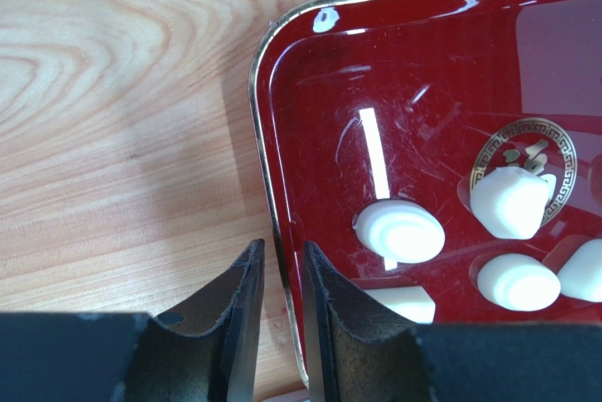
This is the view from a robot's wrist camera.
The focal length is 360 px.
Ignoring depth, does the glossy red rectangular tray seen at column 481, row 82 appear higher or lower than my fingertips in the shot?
Higher.

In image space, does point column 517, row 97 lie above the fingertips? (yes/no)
Yes.

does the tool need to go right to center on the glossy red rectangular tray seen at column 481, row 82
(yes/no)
yes

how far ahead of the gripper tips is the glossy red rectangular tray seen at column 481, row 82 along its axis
0.058 m.

